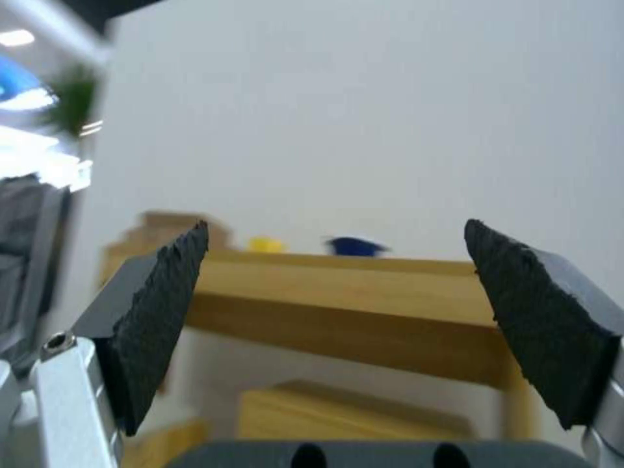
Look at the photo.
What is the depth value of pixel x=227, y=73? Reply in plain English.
The camera depth at pixel x=227, y=73 is 1.72m.

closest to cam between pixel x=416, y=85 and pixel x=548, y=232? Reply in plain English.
Of pixel x=416, y=85 and pixel x=548, y=232, the one in front from the camera's view is pixel x=548, y=232.

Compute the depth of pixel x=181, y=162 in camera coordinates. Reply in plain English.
The z-distance from the camera to pixel x=181, y=162 is 1.76m.

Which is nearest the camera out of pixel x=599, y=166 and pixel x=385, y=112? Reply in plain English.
Of pixel x=385, y=112 and pixel x=599, y=166, the one nearer the lens is pixel x=599, y=166.

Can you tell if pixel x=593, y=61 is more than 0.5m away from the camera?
yes

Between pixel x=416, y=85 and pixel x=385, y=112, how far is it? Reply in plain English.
The straight-line distance between pixel x=385, y=112 and pixel x=416, y=85 is 0.15m.

